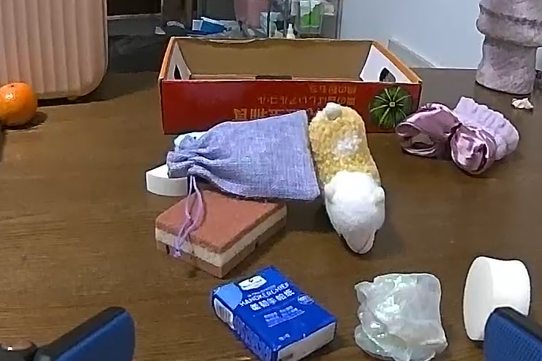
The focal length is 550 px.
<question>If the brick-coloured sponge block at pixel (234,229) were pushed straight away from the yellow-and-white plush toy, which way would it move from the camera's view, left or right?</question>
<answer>left</answer>
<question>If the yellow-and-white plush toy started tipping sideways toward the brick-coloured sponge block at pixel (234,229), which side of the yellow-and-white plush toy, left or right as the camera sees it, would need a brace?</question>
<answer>left</answer>
